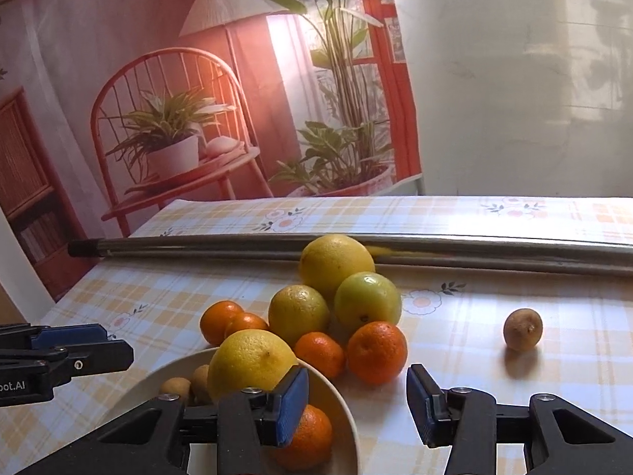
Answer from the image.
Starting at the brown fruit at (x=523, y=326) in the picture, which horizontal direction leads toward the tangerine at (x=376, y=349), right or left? Left.
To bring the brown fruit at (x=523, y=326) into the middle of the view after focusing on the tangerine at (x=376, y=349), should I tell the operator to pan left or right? Right.
